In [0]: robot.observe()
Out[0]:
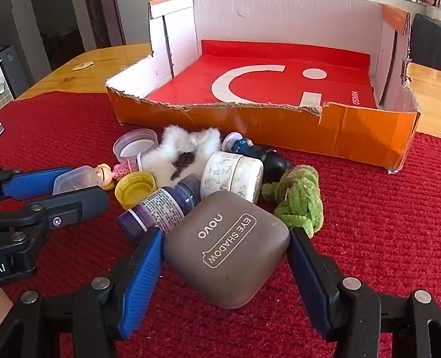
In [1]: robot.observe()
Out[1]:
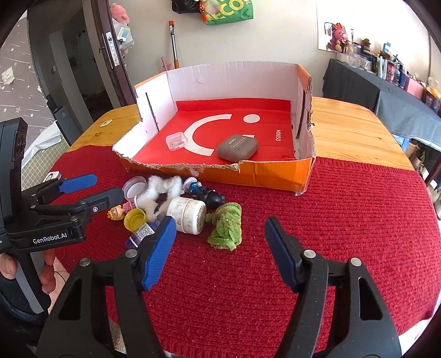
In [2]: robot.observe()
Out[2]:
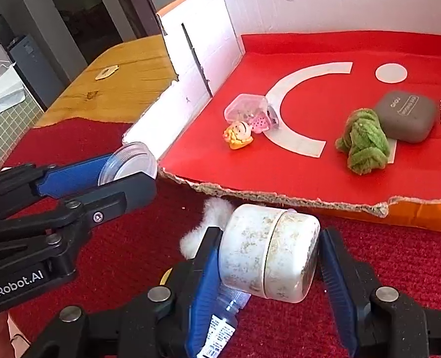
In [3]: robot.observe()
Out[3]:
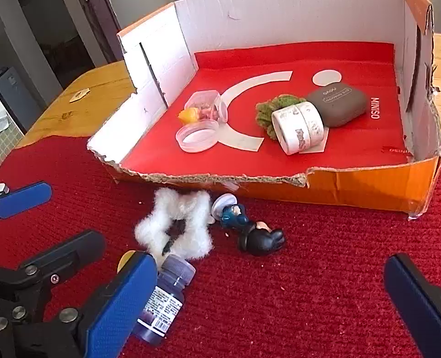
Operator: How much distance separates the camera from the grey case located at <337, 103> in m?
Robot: 0.218
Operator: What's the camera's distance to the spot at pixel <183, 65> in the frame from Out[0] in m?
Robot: 0.344
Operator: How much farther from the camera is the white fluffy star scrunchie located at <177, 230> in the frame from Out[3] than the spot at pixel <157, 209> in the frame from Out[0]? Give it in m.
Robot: 0.061
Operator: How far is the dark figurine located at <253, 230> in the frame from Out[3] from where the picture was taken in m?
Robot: 0.168
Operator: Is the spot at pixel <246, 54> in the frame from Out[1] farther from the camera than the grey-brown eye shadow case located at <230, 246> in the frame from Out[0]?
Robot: Yes.
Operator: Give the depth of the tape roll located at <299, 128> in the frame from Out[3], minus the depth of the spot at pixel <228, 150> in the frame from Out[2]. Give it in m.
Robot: -0.059
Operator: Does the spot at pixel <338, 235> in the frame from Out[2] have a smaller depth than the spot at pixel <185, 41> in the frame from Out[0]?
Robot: Yes.
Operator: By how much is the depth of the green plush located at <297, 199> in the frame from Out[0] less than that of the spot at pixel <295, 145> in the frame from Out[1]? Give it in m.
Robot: 0.110
